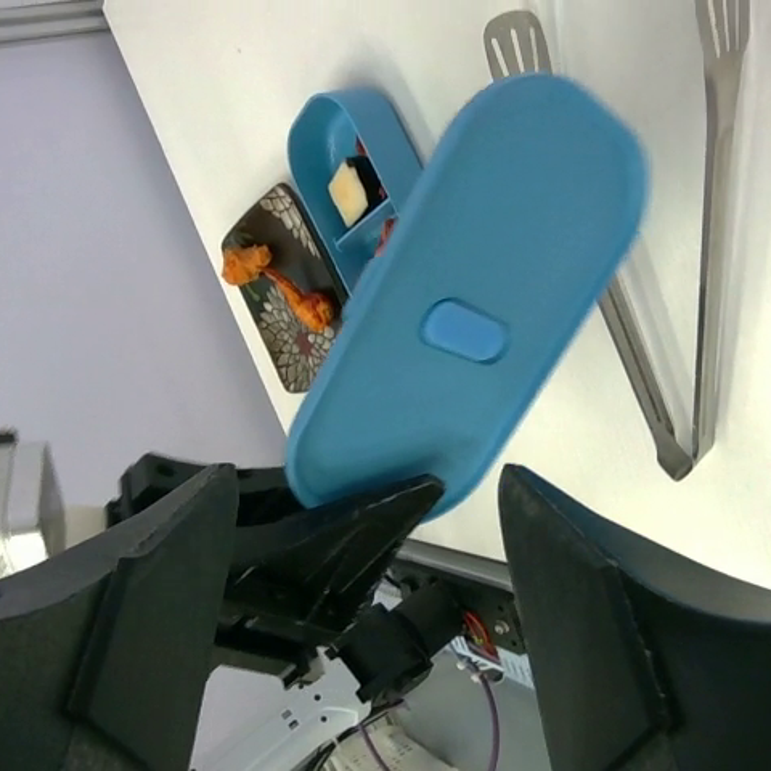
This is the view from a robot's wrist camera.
With x growing to the right, is centre_x minus the blue lid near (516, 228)'s x greater than zero?
No.
Using clock directions with 12 straight ahead, is the blue lid nearer 3 o'clock or 9 o'clock for someone in front of the camera facing it?
9 o'clock.
